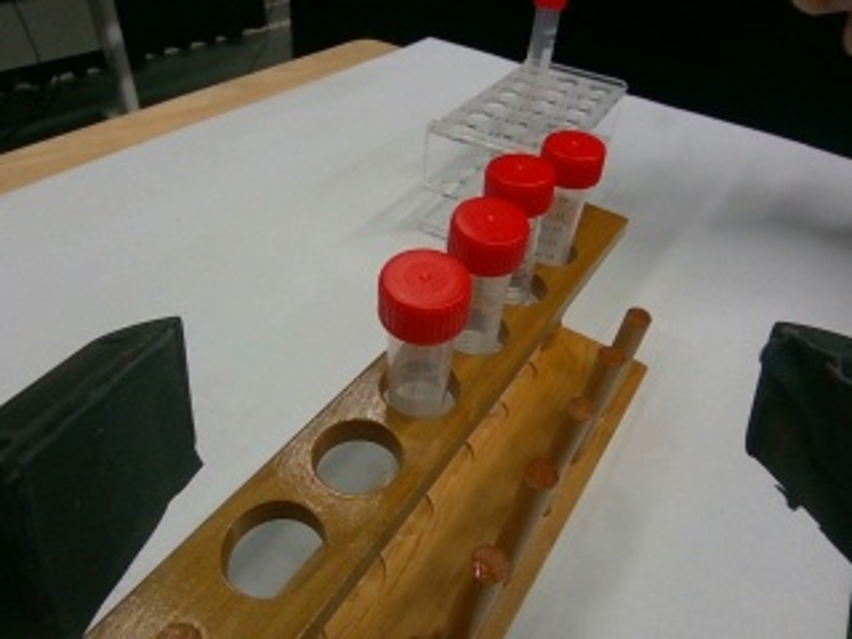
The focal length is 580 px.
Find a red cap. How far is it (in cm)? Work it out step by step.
Pixel: (424, 278)
Endpoints: (424, 251), (424, 344)
Size in the image = 344 - 251 = 93 px
Physical size ≈ 2.2 cm
Distance from the camera = focal length * physical size / size in the image = 580 * 2.2 / 93 = 13.7 cm
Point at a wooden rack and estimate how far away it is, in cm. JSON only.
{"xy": [422, 568], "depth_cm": 19.7}
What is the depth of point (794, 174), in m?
0.488
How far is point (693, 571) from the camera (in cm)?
22.0
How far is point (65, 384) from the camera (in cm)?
6.5
